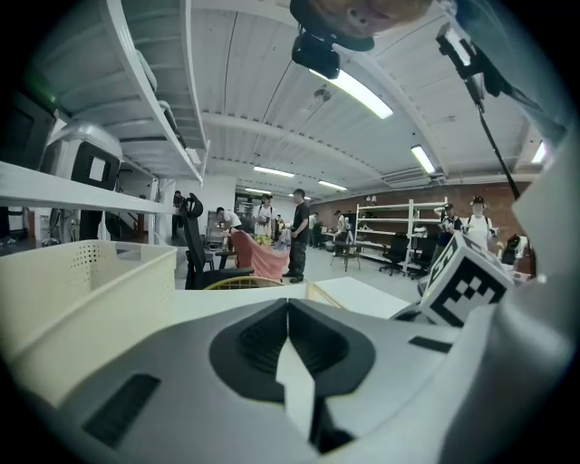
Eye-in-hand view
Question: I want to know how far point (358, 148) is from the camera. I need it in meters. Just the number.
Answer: 2.583

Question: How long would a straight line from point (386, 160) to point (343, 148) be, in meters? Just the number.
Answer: 1.247

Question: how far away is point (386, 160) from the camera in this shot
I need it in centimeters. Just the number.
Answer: 280.6

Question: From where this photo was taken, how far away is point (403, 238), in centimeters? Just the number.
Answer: 292.4

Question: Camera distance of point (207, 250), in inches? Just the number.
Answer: 134.2

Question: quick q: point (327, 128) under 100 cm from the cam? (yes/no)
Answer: no

